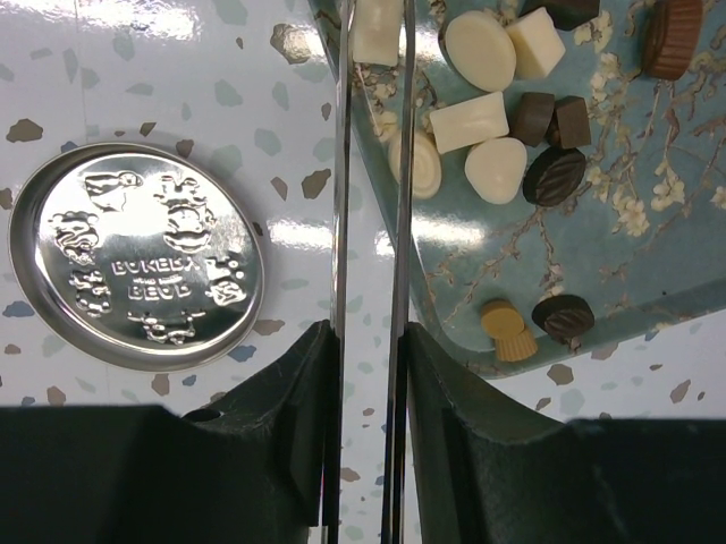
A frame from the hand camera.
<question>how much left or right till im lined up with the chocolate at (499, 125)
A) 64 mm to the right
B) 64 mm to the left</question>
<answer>A</answer>
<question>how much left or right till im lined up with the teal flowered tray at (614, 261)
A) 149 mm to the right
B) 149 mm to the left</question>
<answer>A</answer>
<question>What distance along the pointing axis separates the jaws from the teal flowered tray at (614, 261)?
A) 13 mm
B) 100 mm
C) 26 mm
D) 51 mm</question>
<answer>B</answer>
